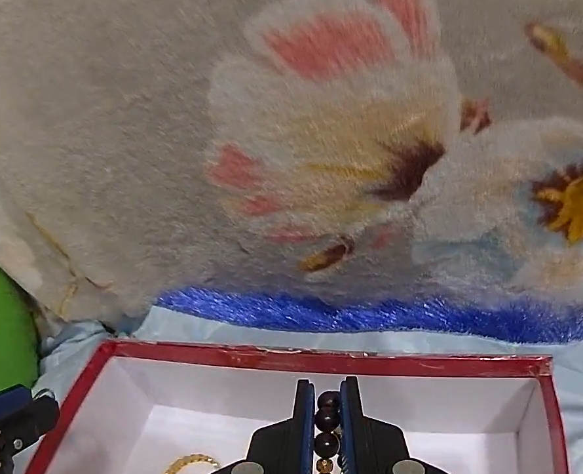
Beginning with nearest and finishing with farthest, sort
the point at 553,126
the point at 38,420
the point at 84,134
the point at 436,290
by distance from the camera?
the point at 38,420 < the point at 553,126 < the point at 84,134 < the point at 436,290

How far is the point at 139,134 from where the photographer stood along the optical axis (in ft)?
0.917

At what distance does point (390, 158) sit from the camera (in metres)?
0.245

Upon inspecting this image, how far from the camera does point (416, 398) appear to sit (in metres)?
0.233

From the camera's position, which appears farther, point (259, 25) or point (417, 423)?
point (417, 423)

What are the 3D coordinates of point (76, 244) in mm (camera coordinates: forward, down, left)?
(377, 2, 221)

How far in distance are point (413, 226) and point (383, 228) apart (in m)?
0.021

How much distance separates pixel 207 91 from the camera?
0.795ft

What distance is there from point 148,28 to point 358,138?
150 millimetres

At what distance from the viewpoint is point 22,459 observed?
0.218 m

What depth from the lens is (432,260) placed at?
299mm

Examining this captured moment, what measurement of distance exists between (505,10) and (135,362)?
34.9 centimetres

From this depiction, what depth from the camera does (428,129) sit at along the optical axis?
224 mm

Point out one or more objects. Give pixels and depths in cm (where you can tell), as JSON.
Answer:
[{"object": "dark bead bracelet", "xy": [328, 446]}, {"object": "box", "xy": [555, 442], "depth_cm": 15.0}]

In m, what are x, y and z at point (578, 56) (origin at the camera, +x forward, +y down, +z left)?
(0.161, -0.103, -0.147)

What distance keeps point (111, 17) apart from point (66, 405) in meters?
0.274

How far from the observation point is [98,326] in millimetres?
469

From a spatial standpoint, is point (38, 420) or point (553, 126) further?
point (553, 126)
